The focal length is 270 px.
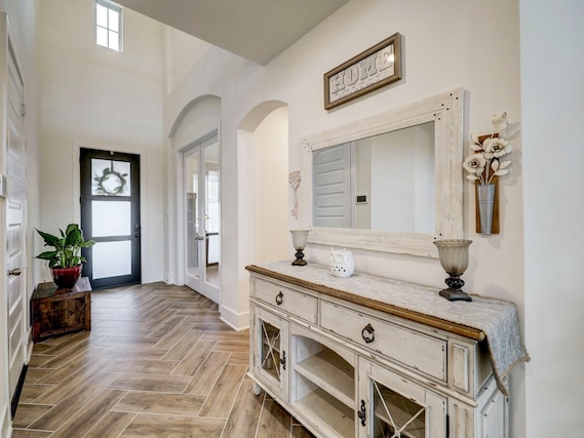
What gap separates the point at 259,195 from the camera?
3.20 metres

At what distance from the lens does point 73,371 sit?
2171 millimetres

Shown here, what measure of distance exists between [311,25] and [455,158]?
4.82 feet

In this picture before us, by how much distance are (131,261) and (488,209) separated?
16.9ft

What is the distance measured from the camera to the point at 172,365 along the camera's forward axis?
7.55 ft

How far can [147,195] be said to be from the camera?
15.7 feet

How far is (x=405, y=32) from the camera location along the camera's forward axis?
1.49 m

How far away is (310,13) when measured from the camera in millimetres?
1877

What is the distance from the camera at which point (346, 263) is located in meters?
1.58

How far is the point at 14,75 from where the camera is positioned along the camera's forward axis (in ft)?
6.59

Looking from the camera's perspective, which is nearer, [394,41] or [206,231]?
[394,41]

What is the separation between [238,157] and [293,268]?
1603mm

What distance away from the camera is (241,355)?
2.50m

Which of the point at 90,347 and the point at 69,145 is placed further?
the point at 69,145

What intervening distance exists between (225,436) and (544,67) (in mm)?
2449

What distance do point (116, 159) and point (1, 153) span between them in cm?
344

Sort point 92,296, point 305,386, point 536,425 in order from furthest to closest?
1. point 92,296
2. point 305,386
3. point 536,425

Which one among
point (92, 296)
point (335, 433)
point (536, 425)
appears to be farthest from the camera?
point (92, 296)

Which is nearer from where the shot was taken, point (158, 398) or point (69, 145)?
point (158, 398)

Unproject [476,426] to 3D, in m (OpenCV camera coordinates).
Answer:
(0.61, 0.69, 0.94)

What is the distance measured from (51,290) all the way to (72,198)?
1.79 metres

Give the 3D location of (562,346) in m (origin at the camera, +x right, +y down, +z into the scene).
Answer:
(1.15, 0.54, 1.21)

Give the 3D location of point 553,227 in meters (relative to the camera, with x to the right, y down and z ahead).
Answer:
(1.10, 0.03, 1.20)
